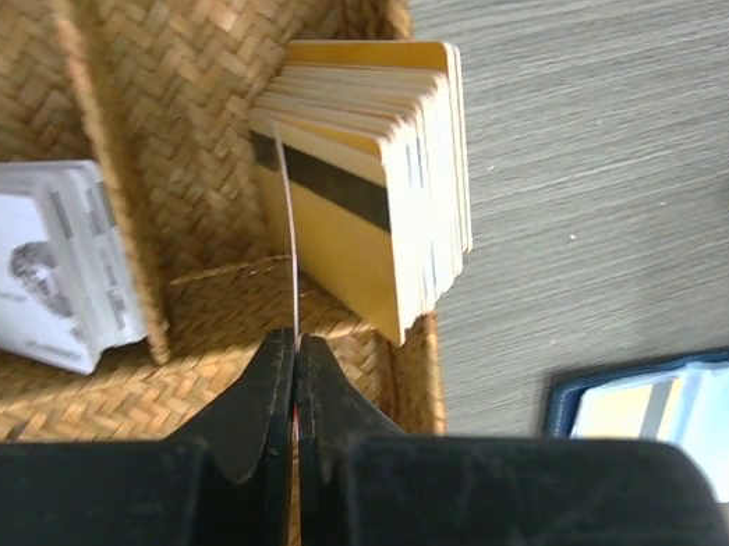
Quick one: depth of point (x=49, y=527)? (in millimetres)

29

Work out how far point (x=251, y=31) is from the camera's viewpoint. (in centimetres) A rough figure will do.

20

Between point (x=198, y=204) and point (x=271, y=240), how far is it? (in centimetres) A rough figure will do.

3

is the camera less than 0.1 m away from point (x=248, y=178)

no

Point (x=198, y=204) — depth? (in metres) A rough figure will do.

0.22

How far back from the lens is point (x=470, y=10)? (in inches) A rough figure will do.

9

